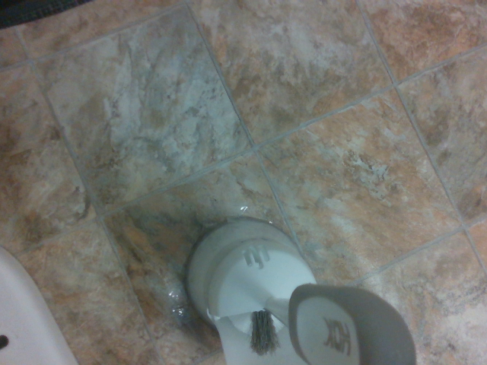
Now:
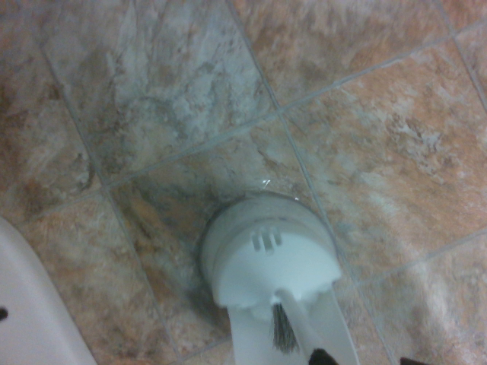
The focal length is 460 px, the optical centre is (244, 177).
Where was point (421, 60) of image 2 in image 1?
[370, 106]
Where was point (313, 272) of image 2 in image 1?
[295, 281]
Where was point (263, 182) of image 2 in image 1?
[241, 208]
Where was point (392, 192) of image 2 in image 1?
[350, 216]
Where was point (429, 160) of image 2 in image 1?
[379, 188]
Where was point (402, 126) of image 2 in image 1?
[356, 160]
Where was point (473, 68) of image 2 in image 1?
[412, 113]
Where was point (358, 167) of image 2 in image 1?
[321, 195]
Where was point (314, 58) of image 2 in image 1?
[283, 103]
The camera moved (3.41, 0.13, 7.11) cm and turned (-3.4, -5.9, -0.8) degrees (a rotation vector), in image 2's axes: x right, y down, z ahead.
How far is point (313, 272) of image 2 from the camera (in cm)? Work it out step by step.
Same point in image 1: (295, 281)
Lens distortion: small
Without the rotation = (295, 281) rotated by (3.4, 5.9, 0.8) degrees = (342, 255)
Parallax in x = 342 - 313 = 29 px
Pixels from centre = 342 - 244 = 98 px
Depth = (focal length · move right - pixels from centre · move ahead) / parallax = (460 · 3.41 - 98 · 7.11) / 29 = (1568.6 - 696.78) / 29 = 871.82 / 29 = 30.1 cm
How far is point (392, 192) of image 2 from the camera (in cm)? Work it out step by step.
Same point in image 1: (350, 216)
Lens distortion: small
Without the rotation = (350, 216) rotated by (3.4, 5.9, 0.8) degrees = (400, 191)
Parallax in x = 400 - 392 = 8 px, too small to triangulate
Depth by eye ≈ 47.2 cm
